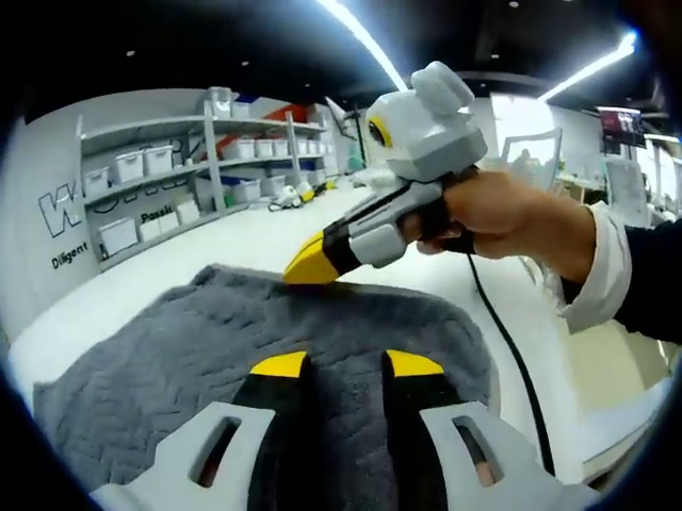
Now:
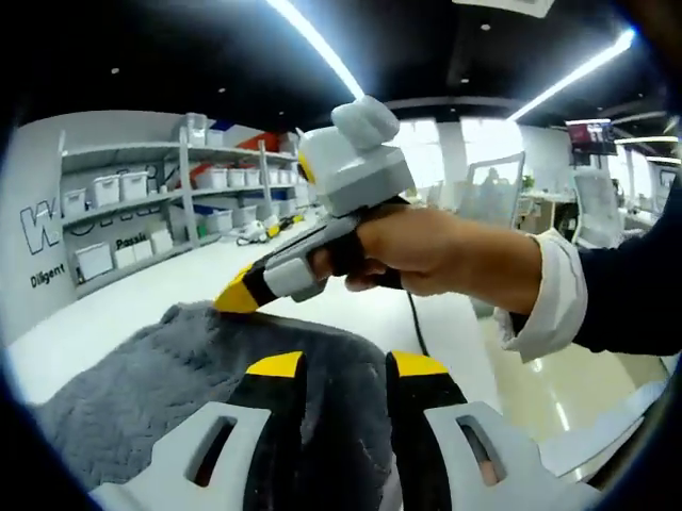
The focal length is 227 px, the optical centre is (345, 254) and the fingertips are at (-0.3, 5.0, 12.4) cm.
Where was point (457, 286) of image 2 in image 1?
[526, 250]
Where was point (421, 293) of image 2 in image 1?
[494, 256]
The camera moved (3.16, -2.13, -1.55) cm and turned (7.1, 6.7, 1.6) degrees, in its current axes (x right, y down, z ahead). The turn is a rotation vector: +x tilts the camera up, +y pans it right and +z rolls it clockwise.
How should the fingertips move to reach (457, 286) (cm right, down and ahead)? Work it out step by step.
Match in image 1: (526, 250)
Lens distortion: too large to triangulate
Depth ≈ 13.9 cm
Right of the camera ≈ 7.6 cm
Down from the camera ≈ 2.2 cm
Offset = (right, down, depth) − fingertips = (7.6, 2.2, 13.9) − (-0.3, 5.0, 12.4) = (7.9, -2.8, 1.5) cm
Is that point where the fingertips would close? no
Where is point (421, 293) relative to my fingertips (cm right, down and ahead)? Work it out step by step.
Match in image 1: (494, 256)
Lens distortion: too large to triangulate
Depth ≈ 15.6 cm
Right of the camera ≈ 5.5 cm
Down from the camera ≈ 2.8 cm
Offset = (right, down, depth) − fingertips = (5.5, 2.8, 15.6) − (-0.3, 5.0, 12.4) = (5.8, -2.2, 3.2) cm
Is that point where the fingertips would close? no
